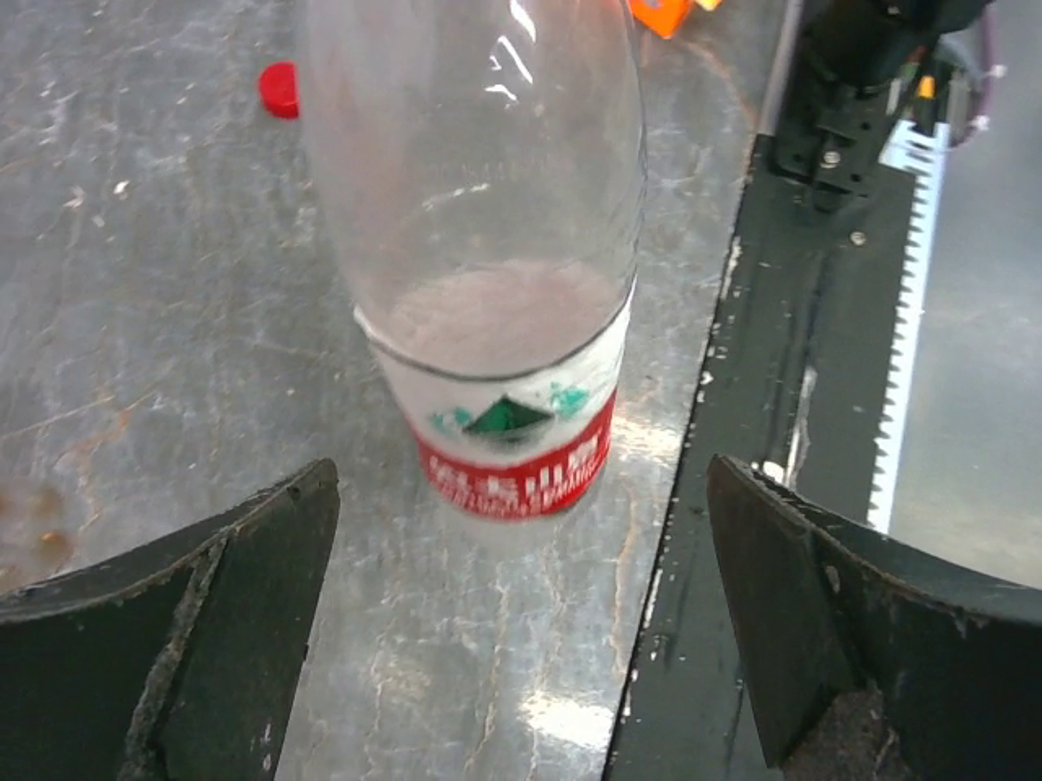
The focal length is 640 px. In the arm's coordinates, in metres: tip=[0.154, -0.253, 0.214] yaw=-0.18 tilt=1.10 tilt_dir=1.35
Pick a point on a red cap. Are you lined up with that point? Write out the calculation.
Red cap: at (277, 85)
Spot straight below the gripper: (519, 481)
Offset right in the picture ≈ -0.134 m
Offset up in the picture ≈ 0.250 m
Picture right, in the arm's axes = (cos(yaw), sin(yaw)) = (cos(-0.18), sin(-0.18)) = (0.984, -0.179)
Picture up, in the arm's axes = (-sin(yaw), cos(yaw)) = (0.179, 0.984)
Move = offset right · picture right + offset up · picture up = -0.134 · (0.984, -0.179) + 0.250 · (0.179, 0.984) = (-0.087, 0.270) m
New position = tip + move = (0.154, -0.253) + (-0.087, 0.270) = (0.067, 0.017) m
Distance to move = √((-0.087)² + 0.270²) = 0.284 m
Lined up (within 0.02 m)? 0.284 ≥ 0.02, so no
